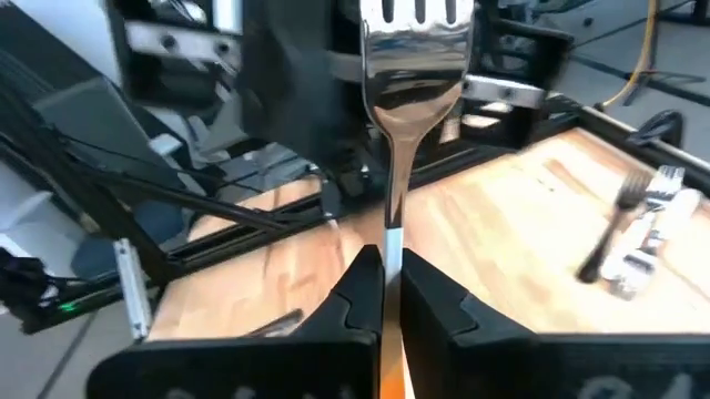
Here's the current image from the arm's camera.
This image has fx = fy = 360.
> In this picture, how far from the camera is the spot at pixel 347,231?
556 millimetres
> Find the depth of the spot at pixel 612,109.
2010 millimetres
> Between the spot at pixel 297,185 and the spot at pixel 131,197, what's closest to the camera?
the spot at pixel 131,197
> Which sits closer to the camera, the spot at pixel 110,331 or the spot at pixel 30,300, in this frame?
the spot at pixel 30,300
